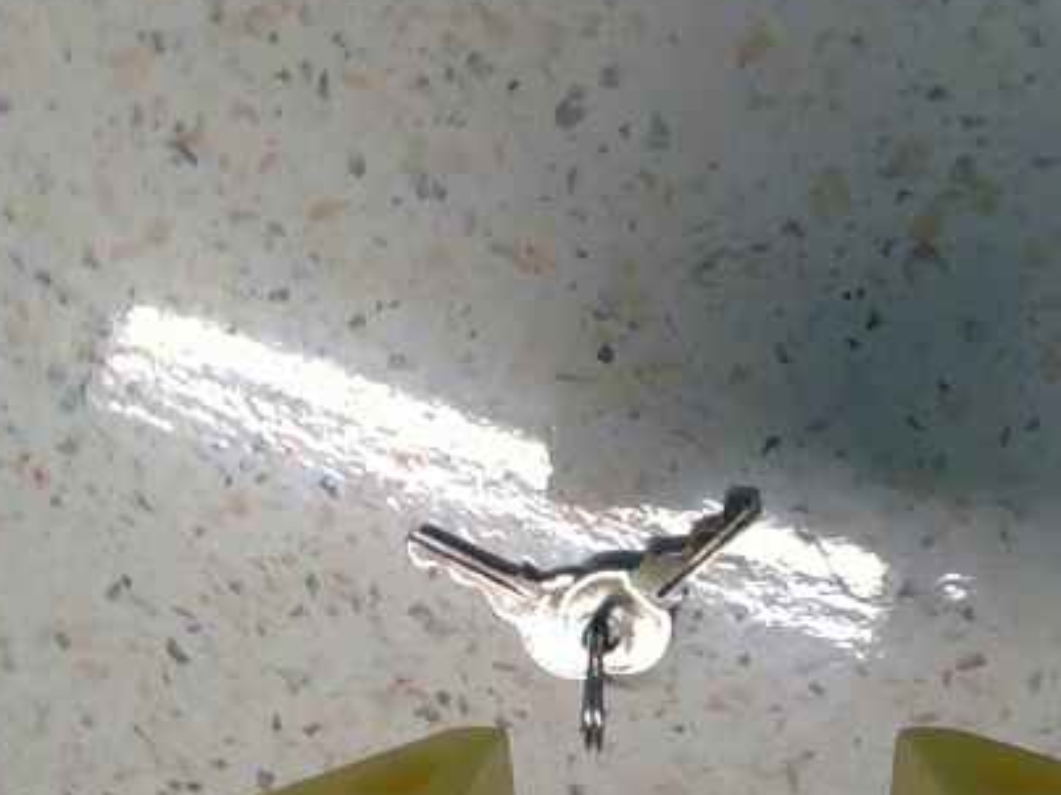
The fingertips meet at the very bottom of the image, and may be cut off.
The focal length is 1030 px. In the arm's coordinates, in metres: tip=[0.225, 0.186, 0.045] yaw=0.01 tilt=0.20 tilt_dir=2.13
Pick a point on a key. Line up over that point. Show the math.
Key: at (591, 601)
Spot straight below the gripper: (729, 588)
Gap right in the picture ~ -0.018 m
Gap up in the picture ~ -0.002 m
Picture right, in the arm's axes = (cos(yaw), sin(yaw)) = (cos(0.01), sin(0.01)) = (1.000, 0.010)
Picture up, in the arm's axes = (-sin(yaw), cos(yaw)) = (-0.010, 1.000)
Move = gap right * picture right + gap up * picture up = -0.018 * (1.000, 0.010) + (-0.002) * (-0.010, 1.000) = (-0.018, -0.002) m
Goal = tip + move = (0.225, 0.186) + (-0.018, -0.002) = (0.207, 0.184) m
Length of the move = sqrt((-0.018)**2 + (-0.002)**2) = 0.018 m
Already lined up (within 0.02 m)? 0.018 < 0.02, so yes
